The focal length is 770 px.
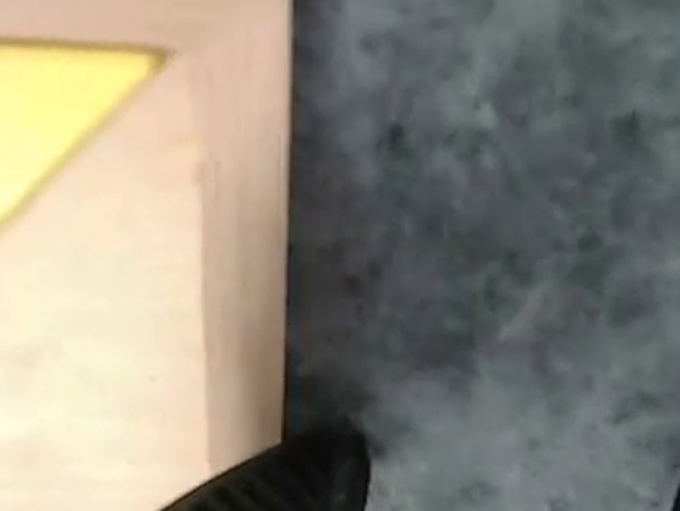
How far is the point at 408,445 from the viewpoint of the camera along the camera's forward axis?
4.53 inches

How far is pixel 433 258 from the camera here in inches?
3.99

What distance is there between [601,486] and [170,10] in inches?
3.56

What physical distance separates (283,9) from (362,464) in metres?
0.06

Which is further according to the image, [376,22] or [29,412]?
[29,412]

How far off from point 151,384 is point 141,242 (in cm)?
2.3

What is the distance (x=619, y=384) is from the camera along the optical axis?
0.354 ft

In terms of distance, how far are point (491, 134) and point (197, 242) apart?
1.57 inches

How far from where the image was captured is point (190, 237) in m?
0.10

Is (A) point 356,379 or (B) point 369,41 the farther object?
(A) point 356,379

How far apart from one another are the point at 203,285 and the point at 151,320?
0.036 feet

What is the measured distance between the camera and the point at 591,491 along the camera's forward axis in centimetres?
11.6

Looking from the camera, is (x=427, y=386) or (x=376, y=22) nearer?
(x=376, y=22)

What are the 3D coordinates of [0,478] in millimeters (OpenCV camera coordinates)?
(-53, 35, 121)

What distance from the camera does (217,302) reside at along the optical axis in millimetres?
100

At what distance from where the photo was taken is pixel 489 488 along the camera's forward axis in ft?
0.39

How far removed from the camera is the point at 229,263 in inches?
3.80

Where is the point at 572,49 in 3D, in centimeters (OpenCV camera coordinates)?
(2.7, -2.4, 8.9)

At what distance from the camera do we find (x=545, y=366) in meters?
0.11

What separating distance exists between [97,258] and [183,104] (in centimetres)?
2.5

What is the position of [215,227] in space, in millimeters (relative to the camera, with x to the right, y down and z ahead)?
(-15, -3, 95)
